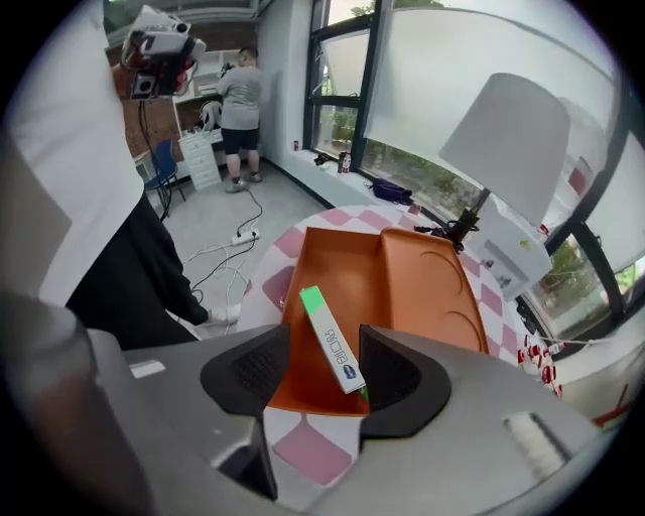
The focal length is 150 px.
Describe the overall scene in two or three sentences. A gripper with black fingers is over a table with a checked cloth, where a narrow white and green box lies with an orange tray. Large windows and a lamp with a pale shade are on the right. On the left, someone in dark trousers is close to the camera, and another person stands further back near a white desk and a blue chair.
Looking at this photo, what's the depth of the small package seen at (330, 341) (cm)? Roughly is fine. 12 cm
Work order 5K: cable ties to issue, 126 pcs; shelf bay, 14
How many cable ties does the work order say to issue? The work order says to issue 126 pcs of cable ties.
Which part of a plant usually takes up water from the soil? The roots
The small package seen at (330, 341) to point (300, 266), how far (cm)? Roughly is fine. 13 cm
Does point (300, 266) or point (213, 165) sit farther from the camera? point (213, 165)
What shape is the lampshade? The lampshade is a tapered cylinder, narrower at the top than at the bottom.
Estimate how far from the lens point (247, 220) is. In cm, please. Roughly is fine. 141 cm
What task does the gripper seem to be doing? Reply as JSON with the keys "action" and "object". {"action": "picking up or placing", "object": "small box"}
